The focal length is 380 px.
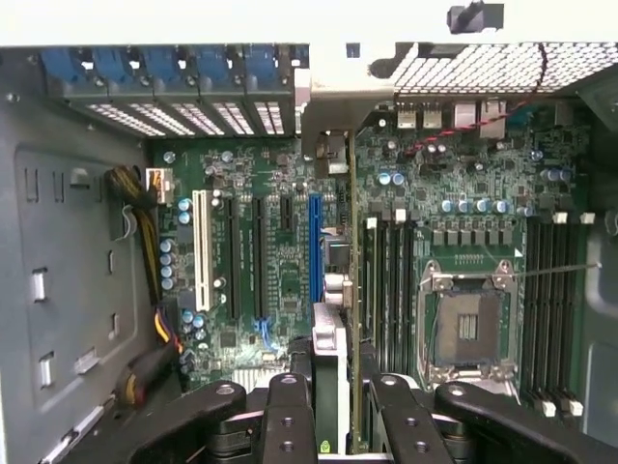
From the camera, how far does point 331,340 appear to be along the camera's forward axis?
0.431 feet

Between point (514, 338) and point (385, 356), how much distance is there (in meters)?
0.101

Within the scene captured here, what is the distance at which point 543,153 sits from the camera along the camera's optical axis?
0.281 metres

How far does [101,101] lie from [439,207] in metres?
0.223

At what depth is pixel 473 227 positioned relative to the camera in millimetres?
284

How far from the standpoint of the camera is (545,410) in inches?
11.02

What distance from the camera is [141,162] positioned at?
0.880ft

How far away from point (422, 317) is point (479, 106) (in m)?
0.154

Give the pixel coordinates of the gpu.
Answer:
(353, 290)

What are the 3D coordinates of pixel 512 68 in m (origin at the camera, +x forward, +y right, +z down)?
(0.194, 0.105, -0.087)

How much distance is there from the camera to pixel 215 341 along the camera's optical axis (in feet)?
0.940

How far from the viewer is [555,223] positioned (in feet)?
0.922

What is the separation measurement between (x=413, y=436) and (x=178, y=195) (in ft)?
0.795

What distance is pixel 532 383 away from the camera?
0.961 feet

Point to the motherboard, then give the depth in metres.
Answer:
(482, 193), 0.283 metres

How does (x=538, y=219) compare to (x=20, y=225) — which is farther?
(x=538, y=219)

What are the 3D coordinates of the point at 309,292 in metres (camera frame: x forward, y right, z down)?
(0.281, 0.001, 0.041)

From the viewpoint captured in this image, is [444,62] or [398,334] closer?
[444,62]

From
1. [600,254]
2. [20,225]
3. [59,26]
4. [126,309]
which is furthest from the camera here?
[600,254]
